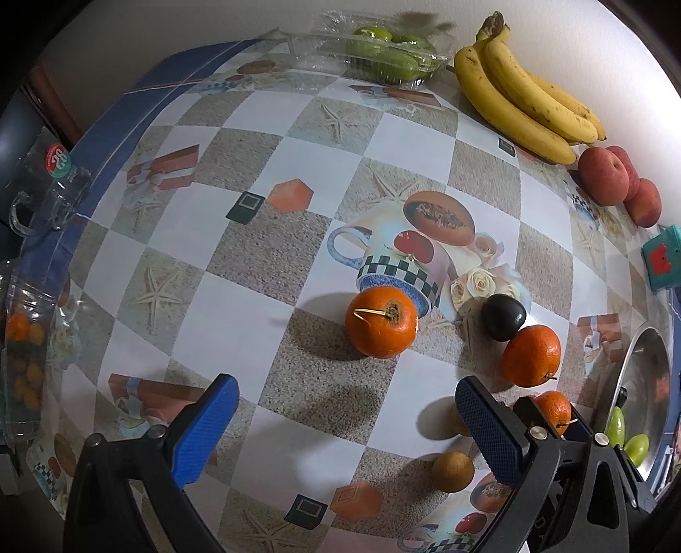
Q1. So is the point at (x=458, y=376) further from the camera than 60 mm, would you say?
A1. yes

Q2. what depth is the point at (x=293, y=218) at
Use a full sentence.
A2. In camera coordinates, the point at (x=293, y=218) has a depth of 162 mm.

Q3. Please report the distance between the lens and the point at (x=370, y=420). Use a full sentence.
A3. The z-distance from the camera to the point at (x=370, y=420) is 136 mm.

